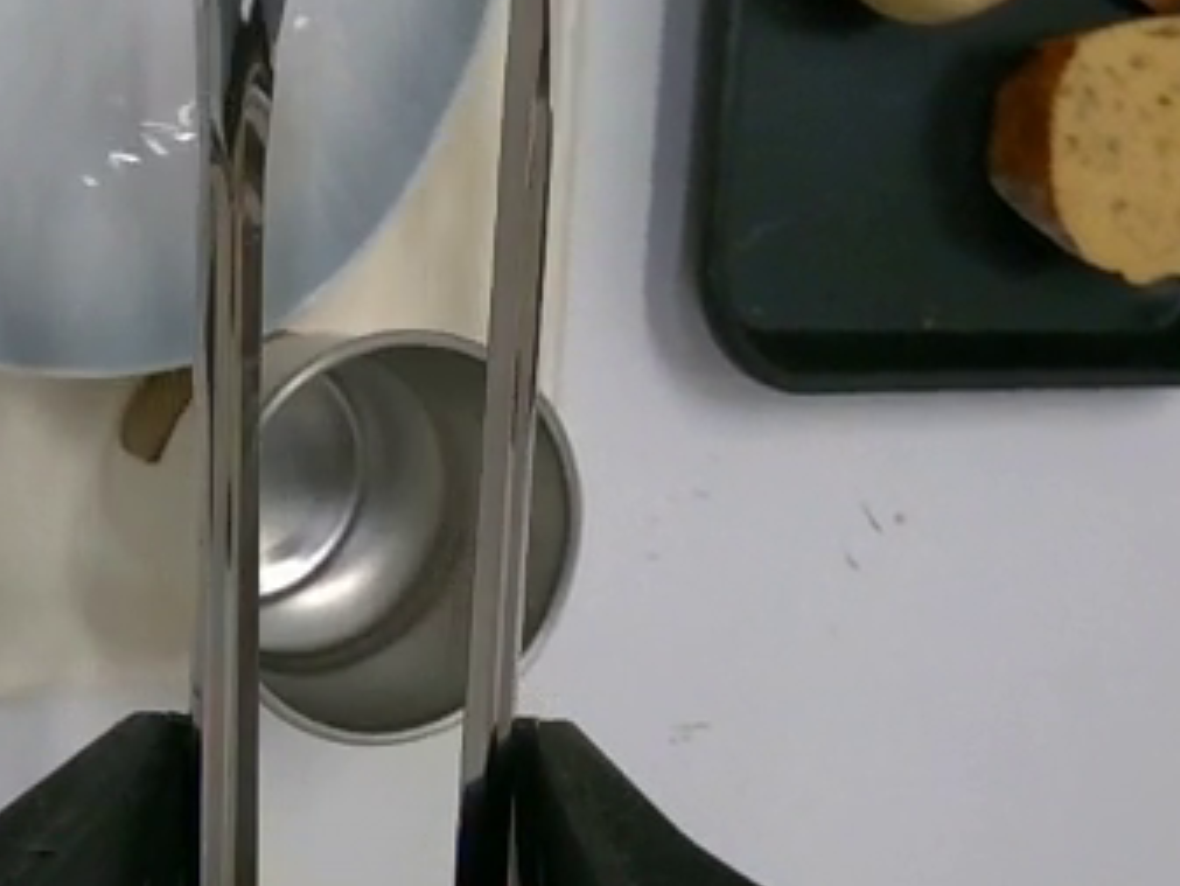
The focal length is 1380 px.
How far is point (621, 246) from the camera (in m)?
0.36
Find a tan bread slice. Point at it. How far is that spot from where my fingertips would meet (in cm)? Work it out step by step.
Where the fingertips would meet: pixel (348, 748), depth: about 14.9 cm
Tan bread slice: pixel (1146, 134), depth: about 39.7 cm
Forward = object depth - fingertip depth = 39.7 - 14.9 = 24.8 cm
Right of the fingertips: about 22.3 cm
Down from the fingertips: about -14.6 cm
Total distance = sqrt(forward^2 + right^2 + down^2) = sqrt(24.8^2 + 22.3^2 + (-14.6)^2) = 36.4 cm
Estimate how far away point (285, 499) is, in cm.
29.8
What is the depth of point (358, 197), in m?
0.29
